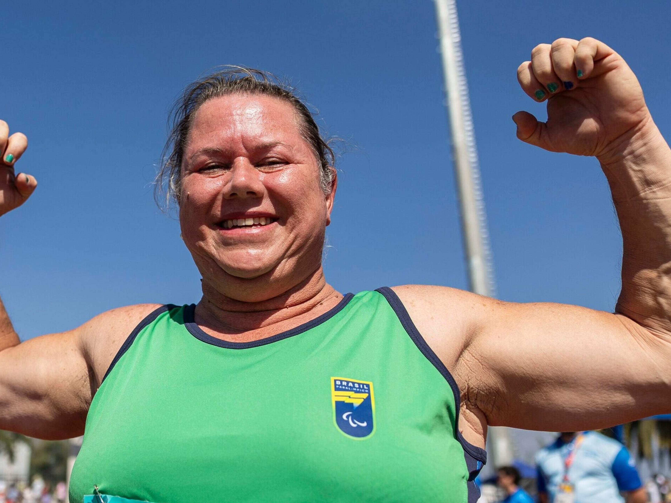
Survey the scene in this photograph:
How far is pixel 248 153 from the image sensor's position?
1987 mm

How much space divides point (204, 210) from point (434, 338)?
759 millimetres

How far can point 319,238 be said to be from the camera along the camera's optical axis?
2.09 meters

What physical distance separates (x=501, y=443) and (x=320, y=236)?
5324mm

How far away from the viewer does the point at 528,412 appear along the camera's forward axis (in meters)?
1.80

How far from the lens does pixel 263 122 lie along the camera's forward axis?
2.04 m

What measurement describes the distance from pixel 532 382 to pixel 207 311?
99cm

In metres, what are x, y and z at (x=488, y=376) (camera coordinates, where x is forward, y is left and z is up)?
(1.78, -0.40, -0.33)

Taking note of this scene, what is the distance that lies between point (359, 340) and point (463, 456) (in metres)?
0.39

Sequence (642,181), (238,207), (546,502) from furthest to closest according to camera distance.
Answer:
(546,502), (238,207), (642,181)

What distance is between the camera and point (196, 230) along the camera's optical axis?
2.03 meters

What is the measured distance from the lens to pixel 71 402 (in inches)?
83.5

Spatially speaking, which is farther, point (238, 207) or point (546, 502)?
point (546, 502)

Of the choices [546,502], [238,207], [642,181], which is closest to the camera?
[642,181]

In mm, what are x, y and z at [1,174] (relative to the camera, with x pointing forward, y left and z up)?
(2299, 1124, 260)

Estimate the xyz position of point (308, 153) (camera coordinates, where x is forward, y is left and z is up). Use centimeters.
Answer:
(212, 8, 30)

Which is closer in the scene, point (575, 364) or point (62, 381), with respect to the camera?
point (575, 364)

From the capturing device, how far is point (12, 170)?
2330mm

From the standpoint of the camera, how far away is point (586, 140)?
5.45 feet

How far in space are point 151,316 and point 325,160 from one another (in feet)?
2.52

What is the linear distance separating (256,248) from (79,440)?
10.3m

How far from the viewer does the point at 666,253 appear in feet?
5.27
